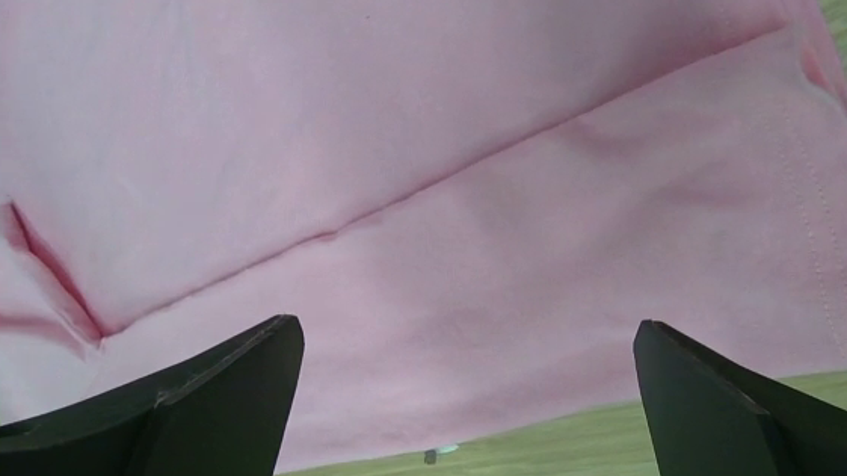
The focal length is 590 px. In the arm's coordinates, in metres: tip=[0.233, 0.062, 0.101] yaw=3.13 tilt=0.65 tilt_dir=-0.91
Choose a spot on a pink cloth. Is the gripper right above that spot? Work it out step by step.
Pink cloth: pixel (474, 132)
Where the gripper would land: (568, 226)
Error right in the image ≈ -0.039 m
Error up in the image ≈ 0.033 m
Image right, in the arm's axes = (cos(yaw), sin(yaw)) = (cos(3.13), sin(3.13)) = (-1.000, 0.012)
Image up, in the arm's axes = (-sin(yaw), cos(yaw)) = (-0.012, -1.000)
Move = error right · image right + error up · image up = -0.039 · (-1.000, 0.012) + 0.033 · (-0.012, -1.000) = (0.039, -0.033) m
New position = tip + move = (0.233, 0.062) + (0.039, -0.033) = (0.272, 0.029) m
Length of the move = √(0.039² + (-0.033)²) = 0.051 m
Lined up (within 0.02 m)? 0.051 ≥ 0.02, so no
